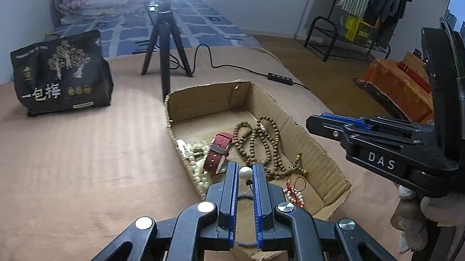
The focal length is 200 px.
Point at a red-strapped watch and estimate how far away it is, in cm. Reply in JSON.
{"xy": [218, 149], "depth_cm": 23.5}
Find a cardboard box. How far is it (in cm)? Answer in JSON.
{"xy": [197, 111], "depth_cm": 33.4}
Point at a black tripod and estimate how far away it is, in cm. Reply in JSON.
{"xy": [164, 25], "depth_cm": 31.6}
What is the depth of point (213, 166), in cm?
23.3
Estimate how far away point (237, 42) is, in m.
0.703
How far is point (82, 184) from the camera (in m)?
0.198
